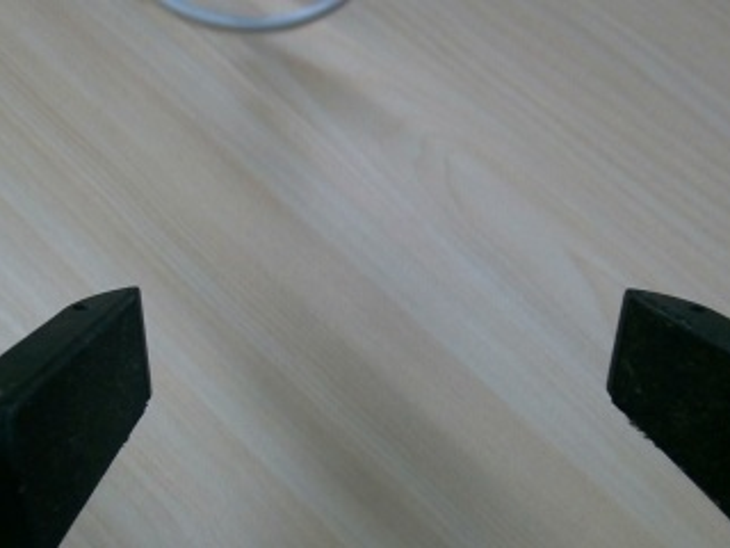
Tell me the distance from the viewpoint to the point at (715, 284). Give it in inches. Depth: 8.9 in.
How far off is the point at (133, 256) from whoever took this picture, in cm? It's about 19.8 cm away.
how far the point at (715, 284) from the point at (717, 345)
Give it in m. Estimated: 0.182 m.
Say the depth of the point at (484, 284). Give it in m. It's 0.212 m away.
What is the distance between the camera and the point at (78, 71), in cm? Maybe 21.8 cm.
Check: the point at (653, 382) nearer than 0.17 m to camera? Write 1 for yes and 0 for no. 1
